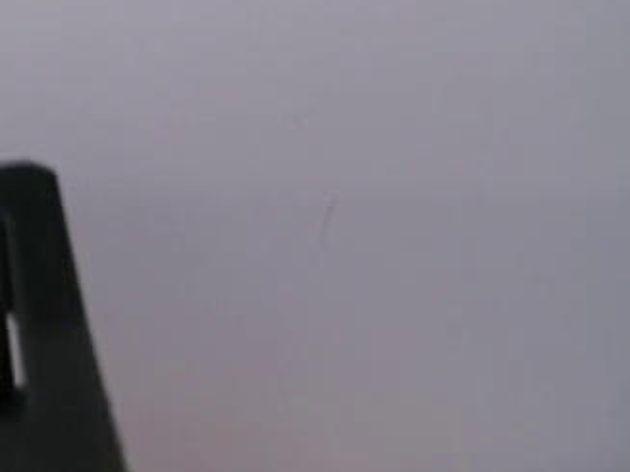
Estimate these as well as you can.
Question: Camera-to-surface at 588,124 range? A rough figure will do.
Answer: Approximately 760 mm

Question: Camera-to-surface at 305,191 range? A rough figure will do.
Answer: Approximately 706 mm

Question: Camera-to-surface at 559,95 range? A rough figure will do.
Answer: Approximately 742 mm

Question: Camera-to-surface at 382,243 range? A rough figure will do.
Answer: Approximately 741 mm

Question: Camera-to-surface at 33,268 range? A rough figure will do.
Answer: Approximately 142 mm

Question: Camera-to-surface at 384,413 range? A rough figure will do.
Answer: Approximately 799 mm

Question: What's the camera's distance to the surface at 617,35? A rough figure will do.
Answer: Approximately 739 mm

